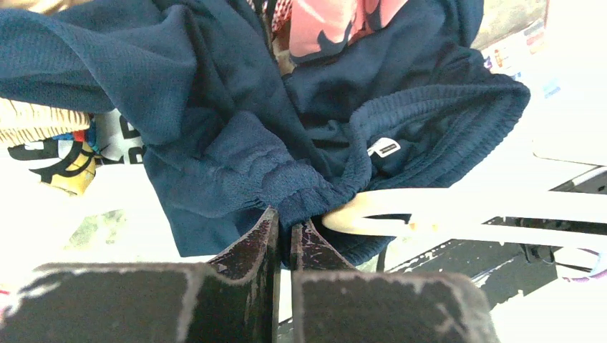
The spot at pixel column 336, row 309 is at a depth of 3.2 cm.
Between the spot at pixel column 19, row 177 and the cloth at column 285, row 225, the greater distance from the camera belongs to the spot at pixel column 19, row 177.
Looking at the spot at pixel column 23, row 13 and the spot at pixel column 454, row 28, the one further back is the spot at pixel column 454, row 28.
